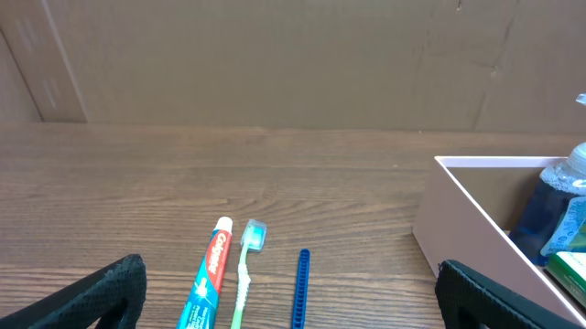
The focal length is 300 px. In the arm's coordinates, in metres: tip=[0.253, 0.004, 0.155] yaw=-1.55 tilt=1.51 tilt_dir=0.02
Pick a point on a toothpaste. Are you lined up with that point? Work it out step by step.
Toothpaste: pixel (210, 285)
Going straight down, the gripper lands: below the picture
Offset right in the picture ≈ -0.070 m
Offset up in the picture ≈ 0.111 m
Picture right, in the arm's axes = (cos(yaw), sin(yaw)) = (cos(-1.55), sin(-1.55)) = (0.021, -1.000)
Picture up, in the arm's axes = (-sin(yaw), cos(yaw)) = (1.000, 0.021)
Move = offset right × picture right + offset up × picture up = -0.070 × (0.021, -1.000) + 0.111 × (1.000, 0.021) = (0.110, 0.072) m
Goal = tip + move = (0.253, 0.004) + (0.110, 0.072) = (0.363, 0.076) m
Length of the move = √(0.110² + 0.072²) = 0.131 m
Lined up (within 0.02 m)? 0.131 ≥ 0.02, so no
